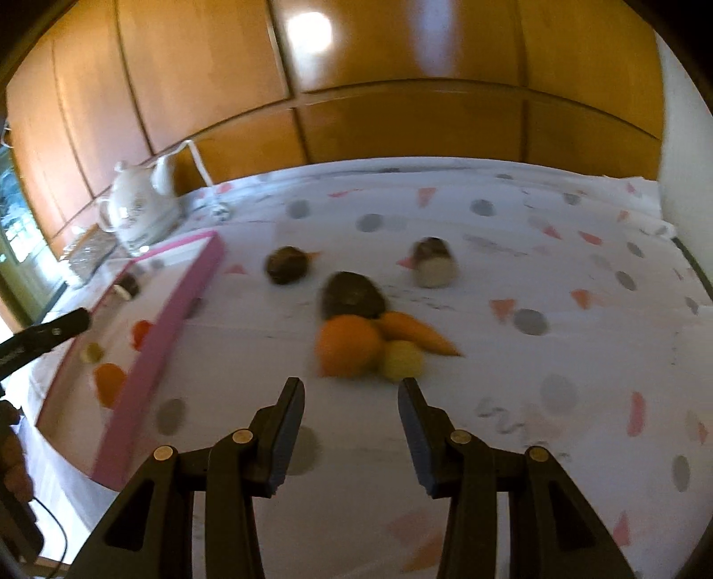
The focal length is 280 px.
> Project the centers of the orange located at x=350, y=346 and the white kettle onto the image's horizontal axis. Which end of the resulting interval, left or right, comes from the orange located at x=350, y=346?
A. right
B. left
A. right
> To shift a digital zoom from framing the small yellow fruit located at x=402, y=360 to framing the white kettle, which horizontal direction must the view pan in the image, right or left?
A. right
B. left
B. left
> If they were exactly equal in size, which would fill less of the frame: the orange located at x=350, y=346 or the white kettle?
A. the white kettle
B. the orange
A. the white kettle
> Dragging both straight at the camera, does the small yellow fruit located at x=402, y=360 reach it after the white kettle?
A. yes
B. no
B. no
